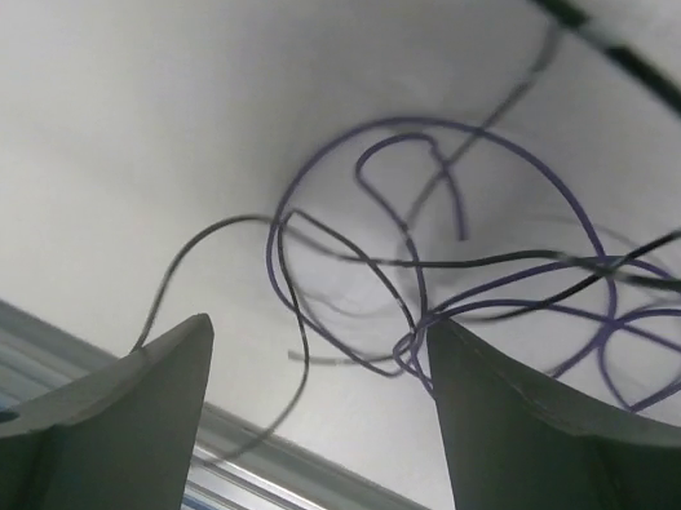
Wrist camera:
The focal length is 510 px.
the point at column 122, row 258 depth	18.7cm
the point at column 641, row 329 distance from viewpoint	14.6cm
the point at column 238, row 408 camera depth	22.2cm
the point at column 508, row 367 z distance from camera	10.3cm
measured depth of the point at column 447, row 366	12.8cm
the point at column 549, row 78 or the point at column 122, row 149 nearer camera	the point at column 549, row 78
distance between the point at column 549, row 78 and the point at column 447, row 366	7.2cm
